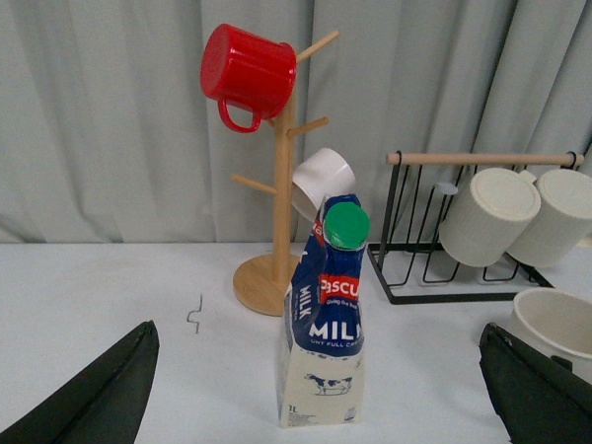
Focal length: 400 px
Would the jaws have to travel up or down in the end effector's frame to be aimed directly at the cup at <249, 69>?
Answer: Up
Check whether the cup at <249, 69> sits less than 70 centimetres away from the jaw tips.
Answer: Yes
